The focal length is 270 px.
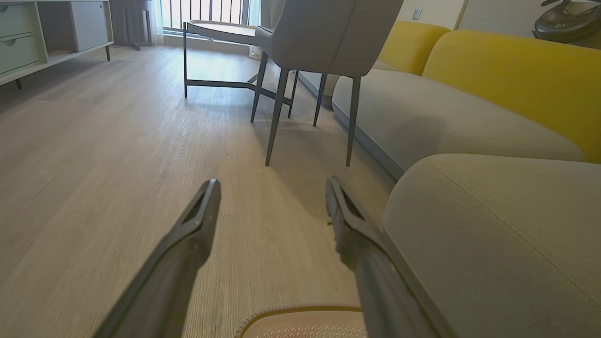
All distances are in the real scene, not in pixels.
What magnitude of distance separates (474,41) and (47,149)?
2.29 metres

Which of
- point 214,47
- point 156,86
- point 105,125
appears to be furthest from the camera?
point 214,47

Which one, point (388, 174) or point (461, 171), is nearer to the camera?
point (461, 171)

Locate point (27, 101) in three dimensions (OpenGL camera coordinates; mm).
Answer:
(-1550, 378, -1330)

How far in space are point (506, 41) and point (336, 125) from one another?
3.337ft

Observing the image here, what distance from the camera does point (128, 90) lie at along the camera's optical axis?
1712mm

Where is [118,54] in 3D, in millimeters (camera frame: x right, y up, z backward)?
(-1912, 1207, -2561)

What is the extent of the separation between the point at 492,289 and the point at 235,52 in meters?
3.64

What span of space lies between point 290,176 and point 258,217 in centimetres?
28.5

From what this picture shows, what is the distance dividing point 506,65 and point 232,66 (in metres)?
2.30

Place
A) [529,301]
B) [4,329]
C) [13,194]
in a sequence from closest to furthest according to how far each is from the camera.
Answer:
[529,301] < [4,329] < [13,194]

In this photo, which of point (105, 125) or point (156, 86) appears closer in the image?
point (105, 125)

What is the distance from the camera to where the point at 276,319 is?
1.557ft

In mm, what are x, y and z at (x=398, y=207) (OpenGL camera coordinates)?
(250, -97, -711)

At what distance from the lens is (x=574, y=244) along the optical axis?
42.4 centimetres

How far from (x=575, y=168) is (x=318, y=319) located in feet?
2.35

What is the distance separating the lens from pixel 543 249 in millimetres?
431

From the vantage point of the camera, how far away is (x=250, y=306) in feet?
2.03

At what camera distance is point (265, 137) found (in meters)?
1.40

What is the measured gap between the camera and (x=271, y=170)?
1.13 metres

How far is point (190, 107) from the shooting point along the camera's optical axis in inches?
62.92

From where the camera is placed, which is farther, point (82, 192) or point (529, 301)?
point (82, 192)

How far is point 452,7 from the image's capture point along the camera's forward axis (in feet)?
7.08
